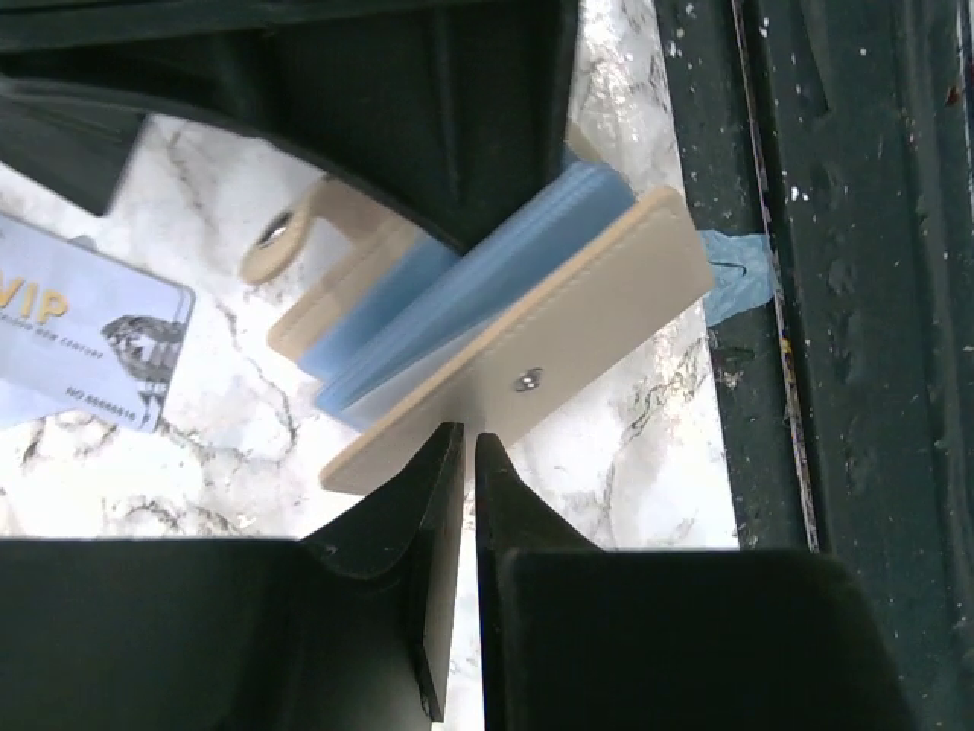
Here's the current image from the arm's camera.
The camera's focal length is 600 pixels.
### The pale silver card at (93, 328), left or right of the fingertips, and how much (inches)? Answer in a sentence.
Centering the tool tip on the pale silver card at (93, 328) calls for a sideways translation of 5.1 in to the left.

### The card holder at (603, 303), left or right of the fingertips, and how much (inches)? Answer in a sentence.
Centering the tool tip on the card holder at (603, 303) calls for a sideways translation of 1.2 in to the right.

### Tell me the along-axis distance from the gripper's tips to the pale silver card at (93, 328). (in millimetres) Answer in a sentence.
Depth-wise, along the approach, the pale silver card at (93, 328) lies in front of the fingers by 60 mm.

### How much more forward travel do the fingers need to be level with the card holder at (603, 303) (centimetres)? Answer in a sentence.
Counting only the direction the gripper points, the card holder at (603, 303) is ahead of the jaw tips by 1.5 cm.

